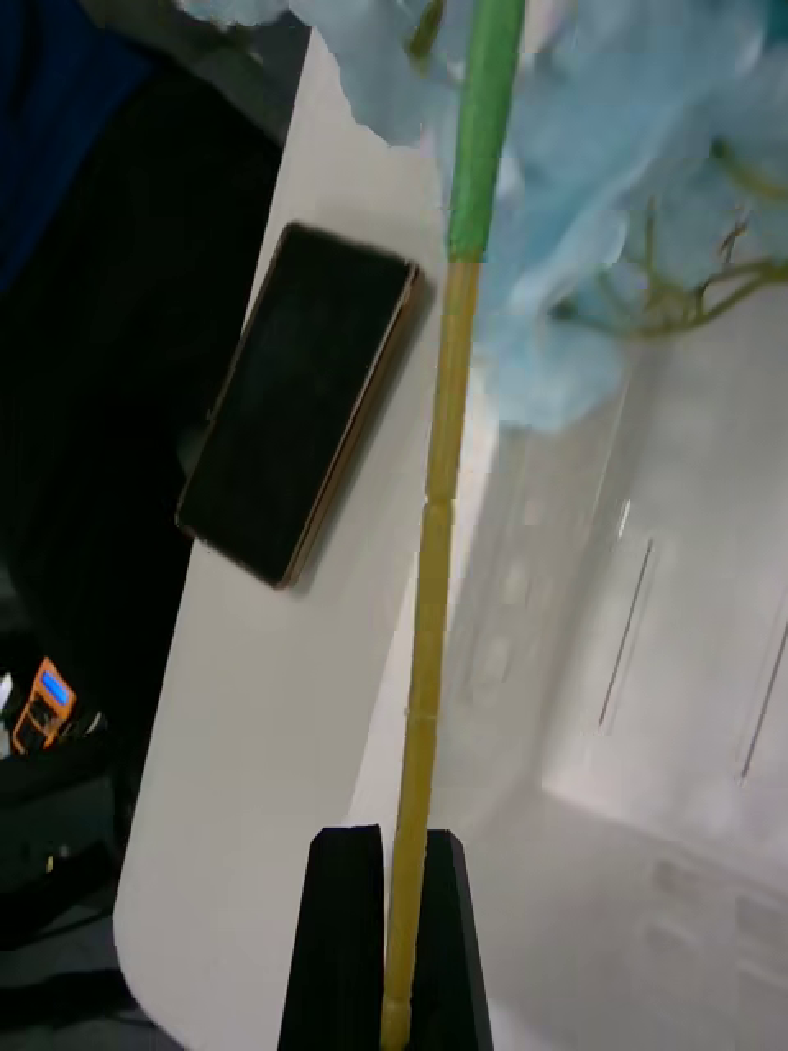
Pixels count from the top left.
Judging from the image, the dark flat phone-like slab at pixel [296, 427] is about 6.4 inches long.
